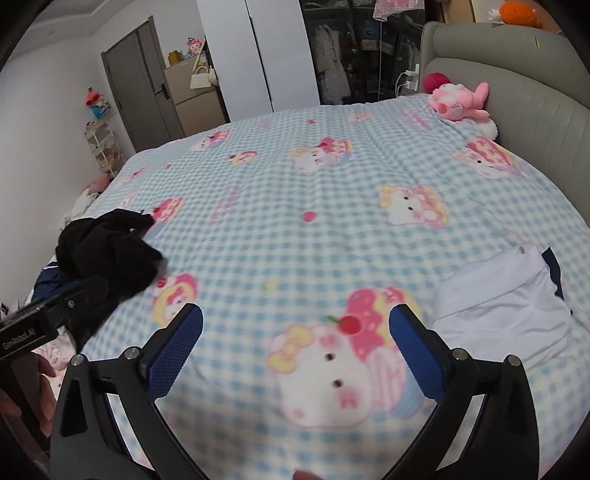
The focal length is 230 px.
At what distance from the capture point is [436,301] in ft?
0.871

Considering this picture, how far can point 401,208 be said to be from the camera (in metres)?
0.425

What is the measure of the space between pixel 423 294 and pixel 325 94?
6.084 feet

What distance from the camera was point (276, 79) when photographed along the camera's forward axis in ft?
5.015

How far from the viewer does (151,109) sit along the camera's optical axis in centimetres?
199.7

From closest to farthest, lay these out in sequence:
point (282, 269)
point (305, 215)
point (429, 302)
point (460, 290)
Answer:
point (460, 290)
point (429, 302)
point (282, 269)
point (305, 215)

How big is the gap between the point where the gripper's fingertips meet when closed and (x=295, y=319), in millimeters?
202

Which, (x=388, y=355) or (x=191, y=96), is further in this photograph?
(x=191, y=96)

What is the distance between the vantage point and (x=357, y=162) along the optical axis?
1.907 ft

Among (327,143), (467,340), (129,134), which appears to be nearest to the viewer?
(467,340)

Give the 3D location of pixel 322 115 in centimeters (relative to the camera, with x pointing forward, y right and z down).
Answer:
(91.1, 13.4, -56.0)

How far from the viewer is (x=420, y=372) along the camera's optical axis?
0.235 feet

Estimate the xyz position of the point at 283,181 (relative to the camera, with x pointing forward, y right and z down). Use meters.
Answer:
(0.595, -0.025, -0.156)

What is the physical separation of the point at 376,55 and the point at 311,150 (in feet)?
5.013

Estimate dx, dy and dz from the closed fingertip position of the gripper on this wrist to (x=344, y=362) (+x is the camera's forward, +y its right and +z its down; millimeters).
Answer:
(126, 65, 121)

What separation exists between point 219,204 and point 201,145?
60.5cm

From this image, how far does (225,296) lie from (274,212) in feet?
0.738

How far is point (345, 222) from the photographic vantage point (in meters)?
0.444

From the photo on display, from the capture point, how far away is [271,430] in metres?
0.200

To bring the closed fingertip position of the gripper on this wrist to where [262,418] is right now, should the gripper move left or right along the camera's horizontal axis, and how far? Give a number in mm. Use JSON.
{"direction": "left", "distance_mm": 38}

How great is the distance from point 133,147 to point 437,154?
3266mm

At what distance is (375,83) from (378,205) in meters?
1.725

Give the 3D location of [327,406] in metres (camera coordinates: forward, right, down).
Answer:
(0.216, 0.041, 0.199)

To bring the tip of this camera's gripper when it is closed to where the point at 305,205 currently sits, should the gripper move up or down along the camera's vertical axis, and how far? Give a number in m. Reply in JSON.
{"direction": "up", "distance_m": 0.112}

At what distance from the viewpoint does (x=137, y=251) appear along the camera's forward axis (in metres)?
0.401

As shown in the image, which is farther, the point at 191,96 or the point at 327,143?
the point at 191,96

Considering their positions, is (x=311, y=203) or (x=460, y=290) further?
(x=311, y=203)
